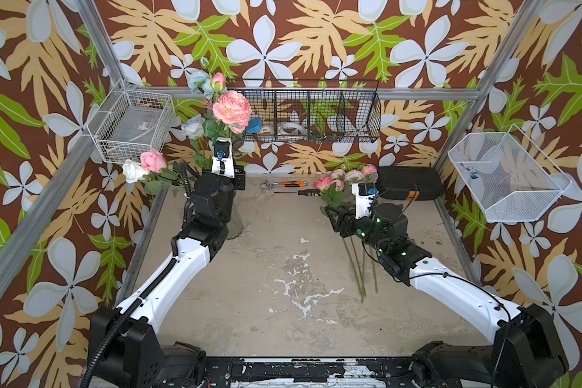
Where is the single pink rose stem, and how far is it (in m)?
(338, 175), 1.174 m
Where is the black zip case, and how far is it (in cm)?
(388, 179), 114.2 cm
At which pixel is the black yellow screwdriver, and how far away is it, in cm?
(316, 192), 114.3 cm
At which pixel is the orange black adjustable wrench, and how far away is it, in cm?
(267, 184), 118.2 cm
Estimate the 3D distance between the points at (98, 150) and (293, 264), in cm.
67.9
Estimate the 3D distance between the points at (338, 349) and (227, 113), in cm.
69.7
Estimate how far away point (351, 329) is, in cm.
83.9
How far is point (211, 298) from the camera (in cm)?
90.1
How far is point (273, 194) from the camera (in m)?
1.177
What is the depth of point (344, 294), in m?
0.906
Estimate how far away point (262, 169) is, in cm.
124.1
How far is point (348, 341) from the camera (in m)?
0.818
